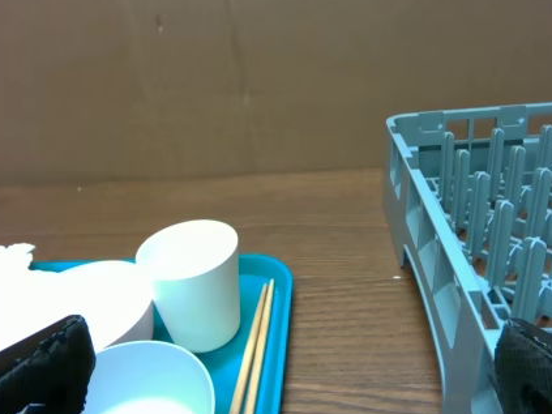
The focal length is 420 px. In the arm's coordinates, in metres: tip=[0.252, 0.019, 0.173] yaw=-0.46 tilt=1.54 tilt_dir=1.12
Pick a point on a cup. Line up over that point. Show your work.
Cup: at (192, 284)
Going straight down, the gripper lands: below the image
Offset right in the image ≈ -0.079 m
Offset up in the image ≈ 0.156 m
Image right, in the arm's axes = (cos(yaw), sin(yaw)) = (cos(-0.46), sin(-0.46)) = (0.896, -0.444)
Image up, in the arm's axes = (-sin(yaw), cos(yaw)) = (0.444, 0.896)
Move = offset right × image right + offset up × image up = -0.079 × (0.896, -0.444) + 0.156 × (0.444, 0.896) = (-0.002, 0.175) m
New position = tip + move = (0.252, 0.019) + (-0.002, 0.175) = (0.250, 0.194) m
Distance to move = √((-0.002)² + 0.175²) = 0.175 m
Lined up to begin with (within 0.02 m)? 0.175 ≥ 0.02, so no
